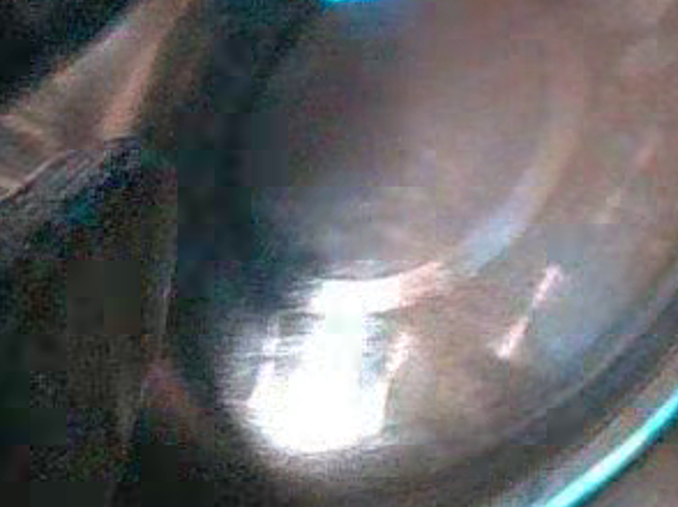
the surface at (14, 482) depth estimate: 7 cm
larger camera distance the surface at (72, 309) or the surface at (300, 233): The surface at (300, 233)
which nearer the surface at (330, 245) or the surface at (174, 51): The surface at (330, 245)
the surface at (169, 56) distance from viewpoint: 19 cm
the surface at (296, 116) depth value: 18 cm
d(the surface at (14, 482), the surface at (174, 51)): 13 cm
